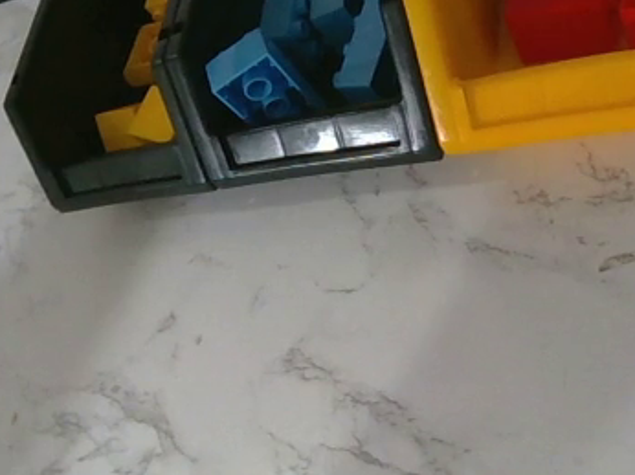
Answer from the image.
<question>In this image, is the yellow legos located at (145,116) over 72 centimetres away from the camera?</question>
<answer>No</answer>
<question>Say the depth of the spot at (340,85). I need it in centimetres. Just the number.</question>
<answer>33.8</answer>
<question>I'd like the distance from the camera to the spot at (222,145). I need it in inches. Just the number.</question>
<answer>13.7</answer>
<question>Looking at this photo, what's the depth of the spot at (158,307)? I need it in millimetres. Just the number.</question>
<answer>389</answer>
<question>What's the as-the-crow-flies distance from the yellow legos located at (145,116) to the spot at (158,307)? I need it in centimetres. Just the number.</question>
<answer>10.7</answer>
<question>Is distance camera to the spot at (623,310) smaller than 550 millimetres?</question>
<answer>Yes</answer>
